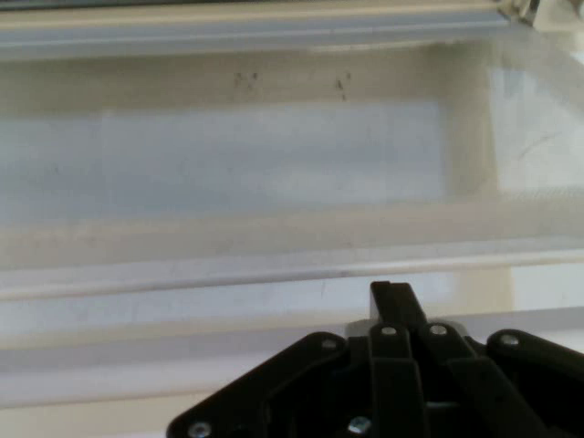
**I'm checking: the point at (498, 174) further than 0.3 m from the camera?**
yes

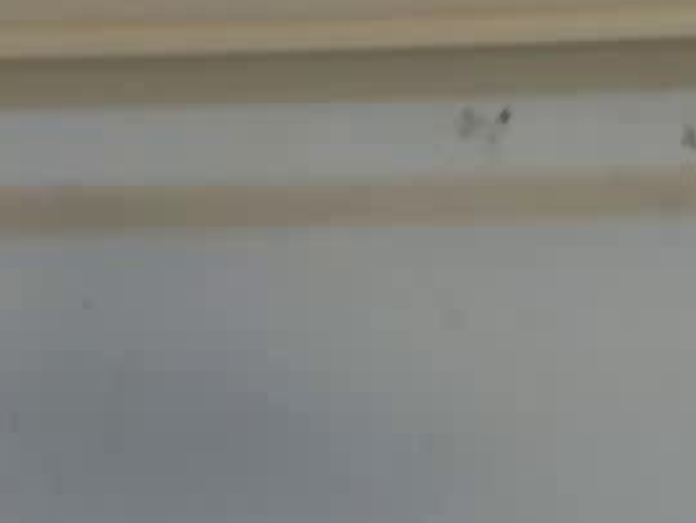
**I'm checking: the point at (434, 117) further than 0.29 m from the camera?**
yes

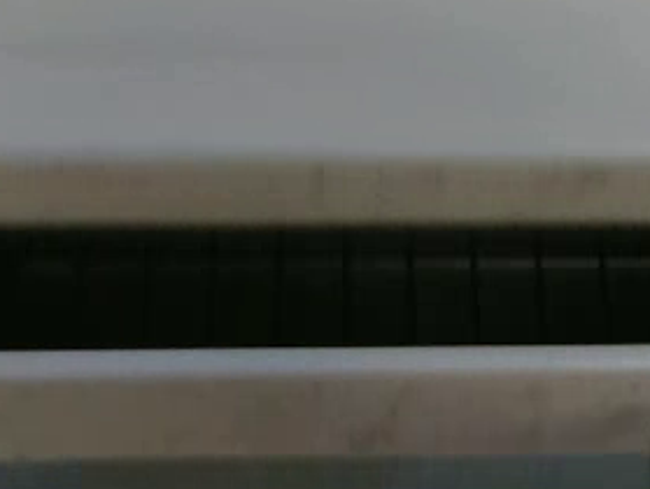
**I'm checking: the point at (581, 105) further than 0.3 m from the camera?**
no

